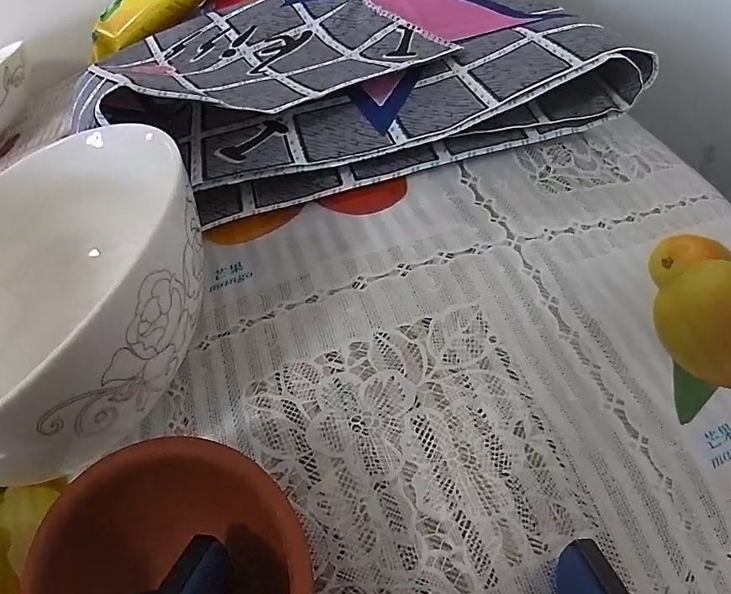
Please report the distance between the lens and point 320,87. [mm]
208 millimetres
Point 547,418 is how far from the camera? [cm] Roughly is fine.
13 centimetres
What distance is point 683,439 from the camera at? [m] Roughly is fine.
0.12 metres
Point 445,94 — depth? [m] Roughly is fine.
0.21 metres
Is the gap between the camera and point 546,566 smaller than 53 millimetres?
Nope
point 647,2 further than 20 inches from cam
Nope
